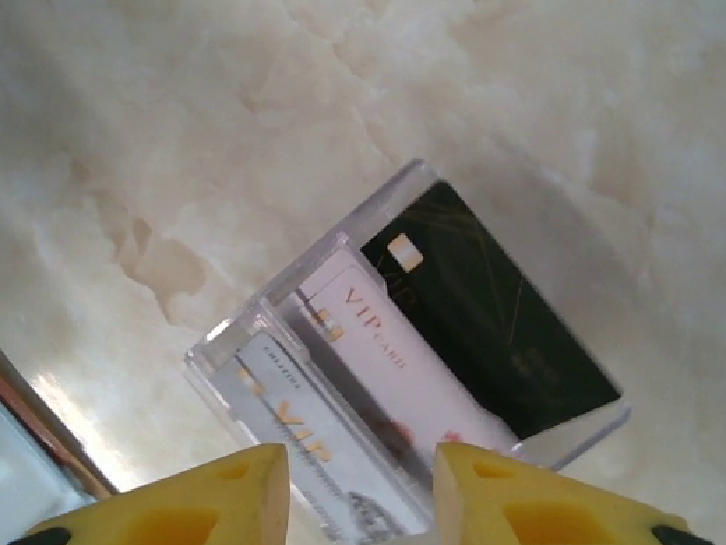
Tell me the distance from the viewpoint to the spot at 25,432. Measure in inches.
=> Maybe 9 in.
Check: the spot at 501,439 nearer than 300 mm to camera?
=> Yes.
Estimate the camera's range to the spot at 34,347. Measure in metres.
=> I'd estimate 0.23 m.
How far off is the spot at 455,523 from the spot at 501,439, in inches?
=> The distance is about 4 in.
